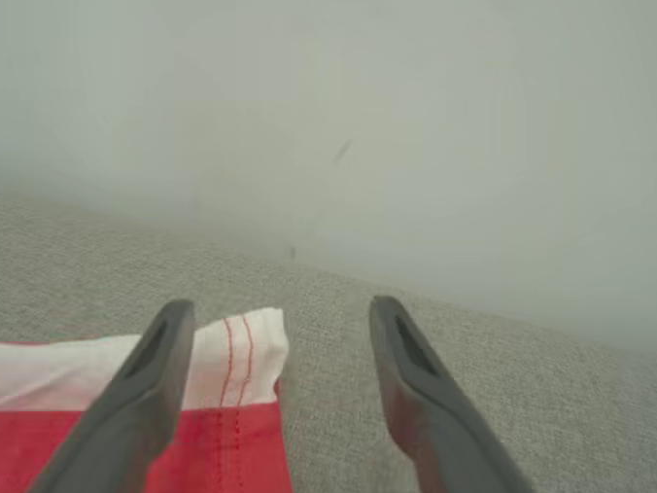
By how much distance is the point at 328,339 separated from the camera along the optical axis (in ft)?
0.559

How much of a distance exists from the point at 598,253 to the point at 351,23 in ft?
0.781

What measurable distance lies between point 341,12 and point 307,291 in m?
0.226

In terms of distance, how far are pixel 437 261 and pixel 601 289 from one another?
0.398 feet

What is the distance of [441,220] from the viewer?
381 millimetres

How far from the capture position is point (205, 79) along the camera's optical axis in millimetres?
387

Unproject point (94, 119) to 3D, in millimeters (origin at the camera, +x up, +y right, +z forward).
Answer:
(116, -212, 434)

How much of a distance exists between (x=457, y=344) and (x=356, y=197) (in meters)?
0.231

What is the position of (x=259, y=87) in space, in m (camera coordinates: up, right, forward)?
(0.122, -0.054, 0.377)

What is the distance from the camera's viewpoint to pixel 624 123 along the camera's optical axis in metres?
0.317

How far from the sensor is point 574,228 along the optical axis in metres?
0.353

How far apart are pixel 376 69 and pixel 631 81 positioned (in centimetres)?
15.7

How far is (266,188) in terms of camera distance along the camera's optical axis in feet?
1.358

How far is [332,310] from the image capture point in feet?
0.612

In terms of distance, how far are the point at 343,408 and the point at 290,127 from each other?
282mm

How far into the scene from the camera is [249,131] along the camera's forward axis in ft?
1.299

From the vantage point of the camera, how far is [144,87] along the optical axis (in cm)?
40.6

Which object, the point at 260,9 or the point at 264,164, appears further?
the point at 264,164

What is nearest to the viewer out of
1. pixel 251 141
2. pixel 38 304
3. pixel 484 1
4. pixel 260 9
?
pixel 38 304

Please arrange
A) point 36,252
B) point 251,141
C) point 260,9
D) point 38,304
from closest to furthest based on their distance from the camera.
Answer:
point 38,304 → point 36,252 → point 260,9 → point 251,141

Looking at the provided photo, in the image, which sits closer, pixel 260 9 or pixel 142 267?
pixel 142 267

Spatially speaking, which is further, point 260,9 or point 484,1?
point 260,9

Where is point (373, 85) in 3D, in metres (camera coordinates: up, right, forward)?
(0.113, 0.031, 0.352)
